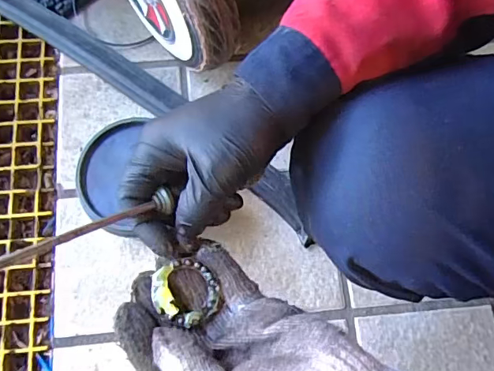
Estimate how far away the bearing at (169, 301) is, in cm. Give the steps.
Opposite edges: (188, 257), (188, 328)
Actual size ~ 4.8 cm
Size in pixels = 328 - 257 = 71 px
Focal length ~ 470 px
Depth = focal length * actual size / size in pixels = 470 * 4.8 / 71 = 31.8 cm
